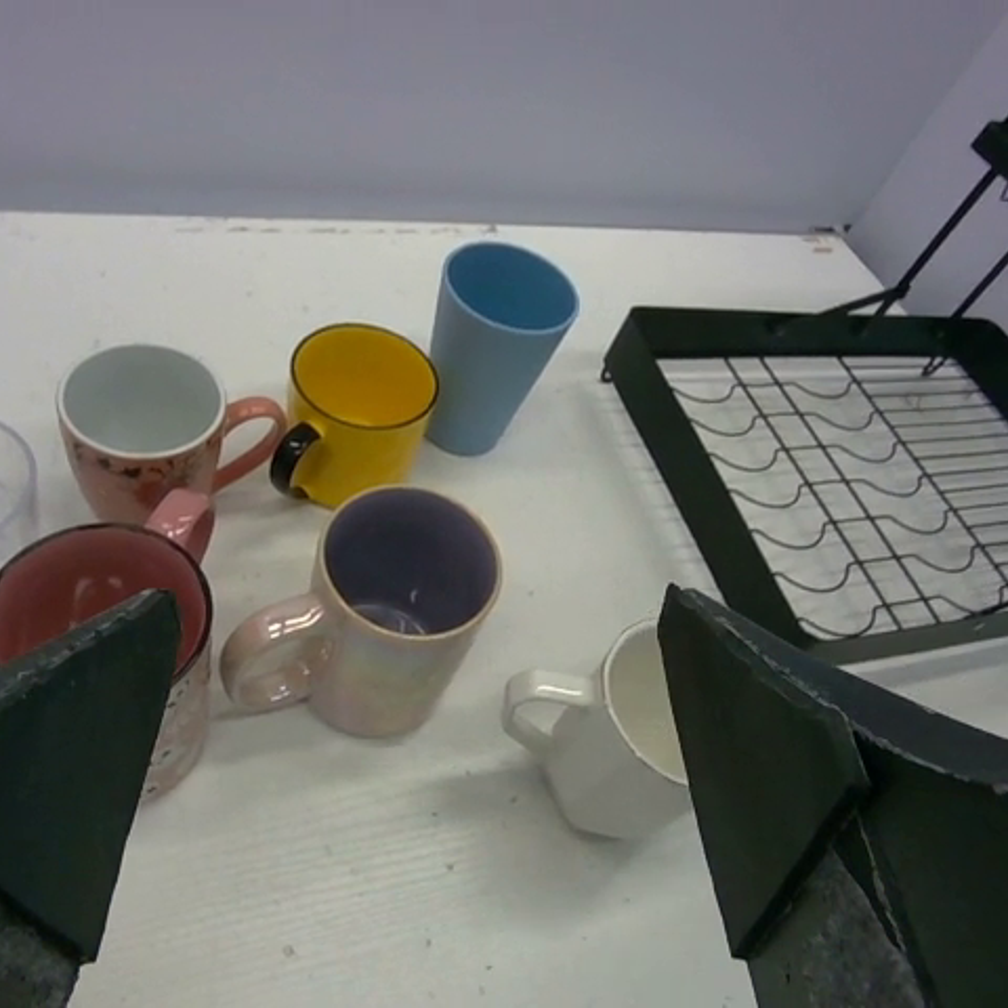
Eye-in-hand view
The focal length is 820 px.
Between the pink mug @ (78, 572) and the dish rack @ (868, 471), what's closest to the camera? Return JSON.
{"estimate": "pink mug"}
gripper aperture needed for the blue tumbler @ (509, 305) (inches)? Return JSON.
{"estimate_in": 2.9}
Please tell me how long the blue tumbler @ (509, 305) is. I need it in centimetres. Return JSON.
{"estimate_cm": 13.7}
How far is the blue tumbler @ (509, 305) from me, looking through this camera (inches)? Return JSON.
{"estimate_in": 21.5}
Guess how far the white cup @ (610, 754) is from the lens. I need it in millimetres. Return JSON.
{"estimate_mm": 363}
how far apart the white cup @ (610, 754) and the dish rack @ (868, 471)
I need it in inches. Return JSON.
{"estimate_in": 16.1}
